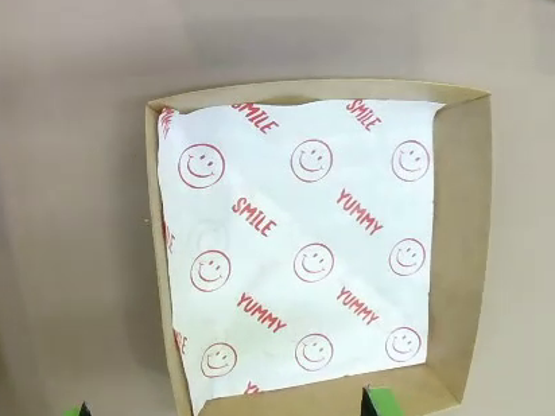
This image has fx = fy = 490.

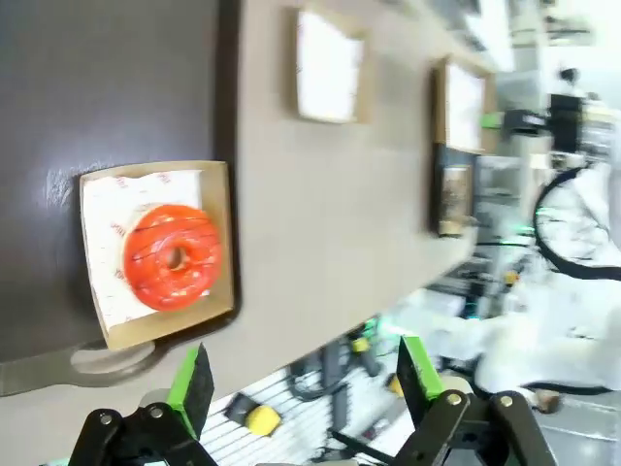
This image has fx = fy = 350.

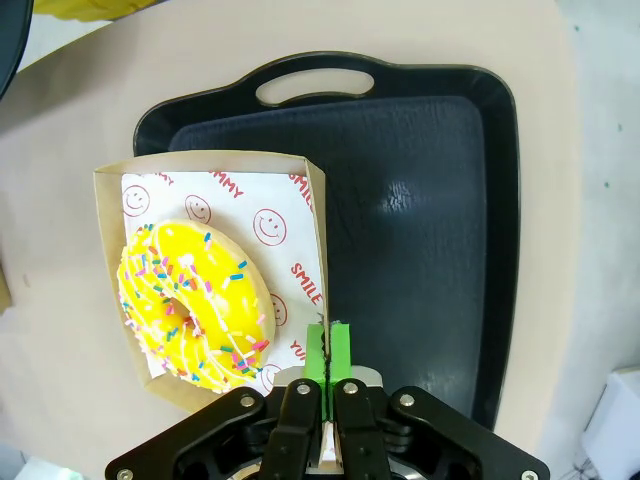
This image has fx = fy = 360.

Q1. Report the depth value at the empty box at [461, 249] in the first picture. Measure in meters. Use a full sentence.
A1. The camera sees the empty box at [461, 249] in the first picture at a depth of 0.205 m.

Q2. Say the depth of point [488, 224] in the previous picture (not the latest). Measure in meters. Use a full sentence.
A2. The camera is separated from point [488, 224] in the previous picture (not the latest) by 2.172 m.

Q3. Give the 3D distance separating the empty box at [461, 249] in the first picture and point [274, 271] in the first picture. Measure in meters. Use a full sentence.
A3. distance from the empty box at [461, 249] in the first picture to point [274, 271] in the first picture is roughly 0.083 m

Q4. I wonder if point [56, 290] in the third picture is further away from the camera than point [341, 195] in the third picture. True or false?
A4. true

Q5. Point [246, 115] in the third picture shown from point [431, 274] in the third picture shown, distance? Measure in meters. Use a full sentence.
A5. Between point [246, 115] in the third picture shown and point [431, 274] in the third picture shown, the distance is 0.192 m.

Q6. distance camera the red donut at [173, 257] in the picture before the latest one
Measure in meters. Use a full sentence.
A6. The red donut at [173, 257] in the picture before the latest one is at a depth of 0.286 m.

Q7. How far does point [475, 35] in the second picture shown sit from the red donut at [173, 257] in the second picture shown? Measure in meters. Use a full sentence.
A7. distance from the red donut at [173, 257] in the second picture shown to point [475, 35] in the second picture shown is roughly 1.125 m

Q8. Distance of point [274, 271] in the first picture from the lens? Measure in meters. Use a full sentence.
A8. Point [274, 271] in the first picture lies at roughly 0.208 m from the camera.

